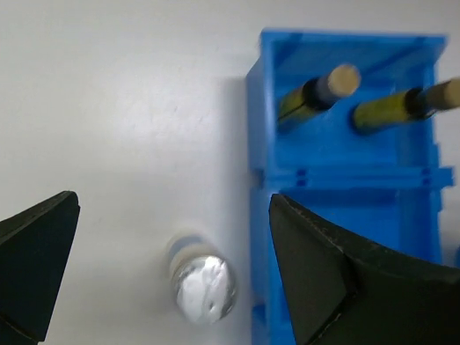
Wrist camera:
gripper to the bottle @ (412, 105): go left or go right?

right

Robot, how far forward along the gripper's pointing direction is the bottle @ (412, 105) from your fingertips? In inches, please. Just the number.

7.5

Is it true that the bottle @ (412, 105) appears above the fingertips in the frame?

yes

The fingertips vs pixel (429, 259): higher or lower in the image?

higher

